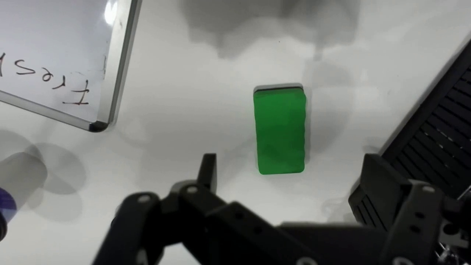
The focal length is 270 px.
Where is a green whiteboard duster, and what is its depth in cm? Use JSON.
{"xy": [278, 101], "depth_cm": 28.4}
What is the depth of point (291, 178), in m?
0.354
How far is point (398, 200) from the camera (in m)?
0.125
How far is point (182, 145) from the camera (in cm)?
33.4
